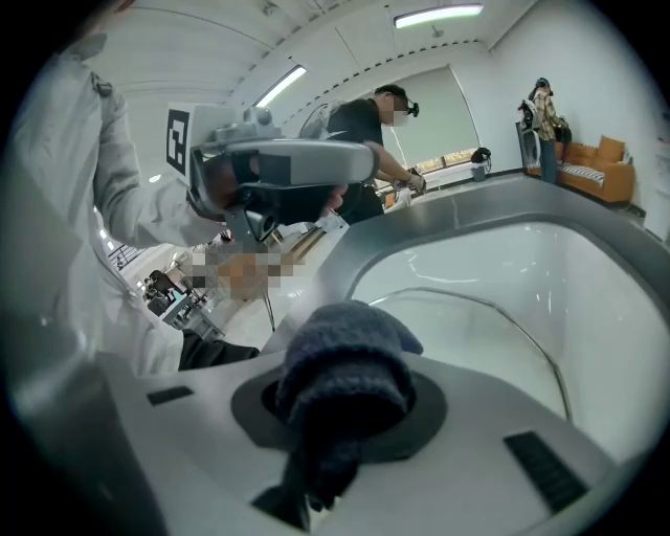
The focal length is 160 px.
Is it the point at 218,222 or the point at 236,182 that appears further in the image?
the point at 218,222

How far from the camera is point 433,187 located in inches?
101.64

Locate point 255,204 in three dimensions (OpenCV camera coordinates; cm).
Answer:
(-8.5, -6.2, 14.0)

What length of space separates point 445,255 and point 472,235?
50 millimetres

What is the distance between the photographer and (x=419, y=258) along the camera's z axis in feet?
0.715

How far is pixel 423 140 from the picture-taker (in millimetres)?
2544

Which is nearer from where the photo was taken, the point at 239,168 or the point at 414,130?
the point at 239,168

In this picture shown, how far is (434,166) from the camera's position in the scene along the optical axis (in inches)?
110.27

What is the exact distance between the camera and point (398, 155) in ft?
9.598

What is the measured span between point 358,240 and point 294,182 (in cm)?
22.6

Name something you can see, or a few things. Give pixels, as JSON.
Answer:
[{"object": "bunched dark blue cloth", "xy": [339, 366]}]

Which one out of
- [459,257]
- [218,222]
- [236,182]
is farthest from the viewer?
[459,257]

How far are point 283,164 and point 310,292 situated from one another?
0.179 m

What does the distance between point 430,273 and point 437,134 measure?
389.5 centimetres

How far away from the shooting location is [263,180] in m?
0.102

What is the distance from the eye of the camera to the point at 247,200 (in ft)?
0.445

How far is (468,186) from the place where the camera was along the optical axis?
2.373 metres

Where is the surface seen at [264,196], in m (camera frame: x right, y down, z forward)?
(-0.077, -0.070, 0.141)
